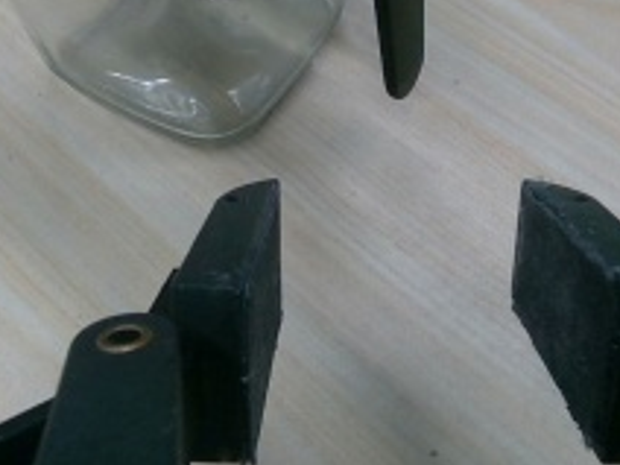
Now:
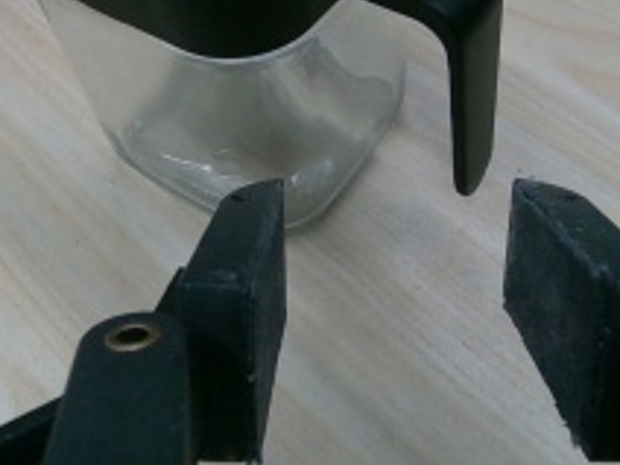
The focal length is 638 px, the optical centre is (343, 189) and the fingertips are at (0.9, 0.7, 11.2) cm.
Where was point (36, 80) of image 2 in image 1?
out of view
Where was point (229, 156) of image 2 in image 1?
[163, 68]
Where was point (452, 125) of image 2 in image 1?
[379, 29]
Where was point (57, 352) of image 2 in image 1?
out of view
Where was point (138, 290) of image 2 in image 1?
[73, 203]
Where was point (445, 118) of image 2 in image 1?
[374, 25]
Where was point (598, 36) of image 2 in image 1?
out of view
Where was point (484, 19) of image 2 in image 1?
out of view
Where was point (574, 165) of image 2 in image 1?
[511, 76]
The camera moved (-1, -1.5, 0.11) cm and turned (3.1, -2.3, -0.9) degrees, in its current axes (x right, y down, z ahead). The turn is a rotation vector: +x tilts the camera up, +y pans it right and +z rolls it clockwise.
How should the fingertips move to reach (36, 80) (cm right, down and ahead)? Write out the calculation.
Same point in image 1: out of view, so can't triangulate
Depth by eye ≈ 20.7 cm
Right of the camera = (x - centre x) * depth / focal length = (36 - 343) * 20.7 / 638 = -10.0 cm
Down from the camera = (y - centre y) * depth / focal length = (80 - 189) * 20.7 / 638 = -3.5 cm
Offset = (right, down, depth) - fingertips = (-10.0, -3.5, 20.7) - (0.9, 0.7, 11.2) = (-10.9, -4.2, 9.5) cm
If I closed now, would that point be between the fingertips? no
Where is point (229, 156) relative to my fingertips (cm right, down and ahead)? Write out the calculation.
Same point in image 1: (163, 68)
Lens distortion: small
Without the rotation = (163, 68) rotated by (-3.1, 2.3, 0.9) degrees = (193, 102)
Parallax in y = 102 - 156 = -54 px
Pixels from centre = 102 - 189 = -87 px
Depth = (focal length * move down - pixels from centre * move ahead) / parallax = (638 * (-1.5) - (-87) * 0.11) / (-54) = (-957 - (-9.57)) / (-54) = -947.43 / (-54) = 17.5 cm
Right of the camera = (x - centre x) * depth / focal length = (229 - 343) * 17.5 / 638 = -3.1 cm
Down from the camera = (y - centre y) * depth / focal length = (156 - 189) * 17.5 / 638 = -0.9 cm
Offset = (right, down, depth) - fingertips = (-3.1, -0.9, 17.5) - (0.9, 0.7, 11.2) = (-4.0, -1.6, 6.3) cm
If I closed now, would that point be between the fingertips? no
